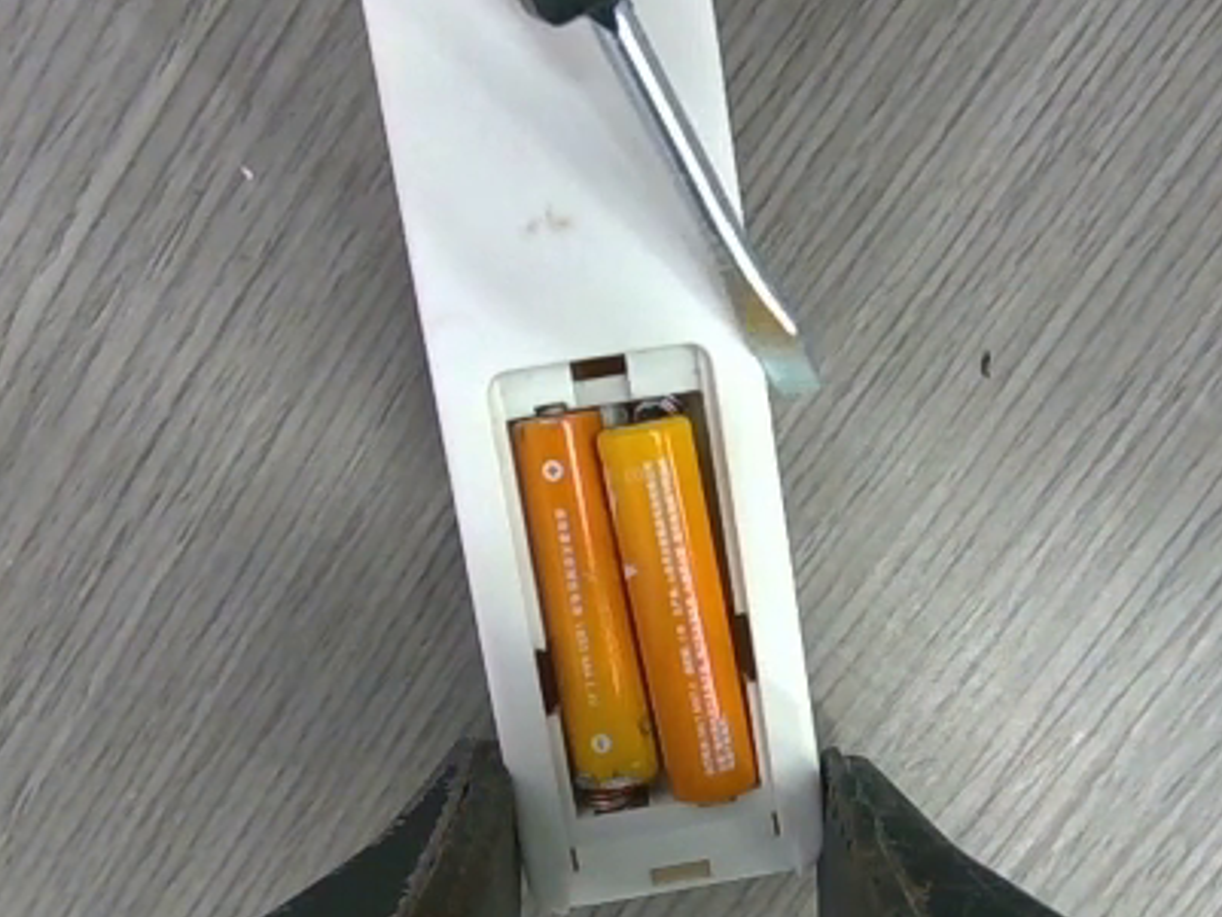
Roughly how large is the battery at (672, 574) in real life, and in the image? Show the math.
True span ≈ 4.3 cm
Edge pixels: (640, 421), (720, 803)
Apparent span = sqrt((720 - 640)^2 + (803 - 421)^2) = 390 px
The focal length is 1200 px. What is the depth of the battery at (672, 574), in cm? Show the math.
Depth = focal length * true span / apparent span = 1200 * 4.3 / 390 = 13.2 cm
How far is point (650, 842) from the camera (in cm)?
13.7
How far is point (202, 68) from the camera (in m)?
0.138
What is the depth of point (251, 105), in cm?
13.9
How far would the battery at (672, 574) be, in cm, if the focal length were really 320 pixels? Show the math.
Depth = focal length * true span / apparent span = 320 * 4.3 / 390 = 3.5 cm
